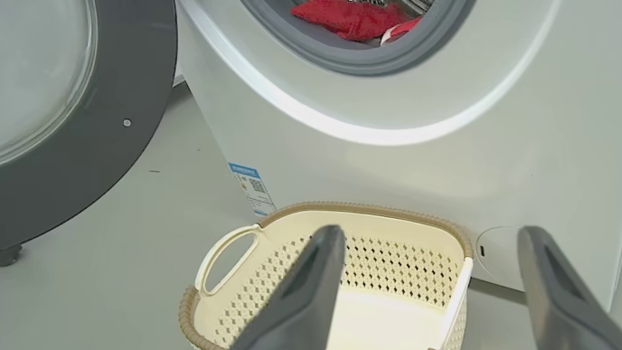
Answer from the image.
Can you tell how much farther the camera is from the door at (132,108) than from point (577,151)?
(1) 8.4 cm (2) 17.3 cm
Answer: 2
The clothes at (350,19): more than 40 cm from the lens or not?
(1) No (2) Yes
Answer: 2
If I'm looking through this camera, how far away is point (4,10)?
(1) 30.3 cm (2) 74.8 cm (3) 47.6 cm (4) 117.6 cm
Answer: 3
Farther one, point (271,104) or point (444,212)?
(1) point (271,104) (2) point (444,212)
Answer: 1
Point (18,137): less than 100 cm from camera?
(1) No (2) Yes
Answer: 2
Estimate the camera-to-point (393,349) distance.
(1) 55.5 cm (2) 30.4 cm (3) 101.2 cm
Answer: 1
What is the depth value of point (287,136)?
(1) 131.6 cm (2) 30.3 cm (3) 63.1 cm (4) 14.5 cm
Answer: 3
